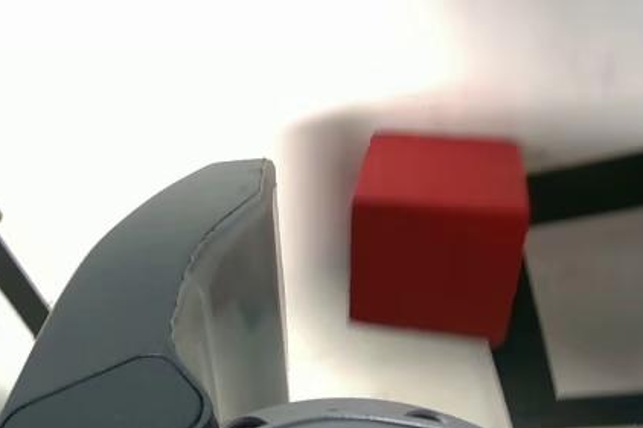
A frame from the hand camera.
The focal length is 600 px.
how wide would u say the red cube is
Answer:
~1.5 inches.
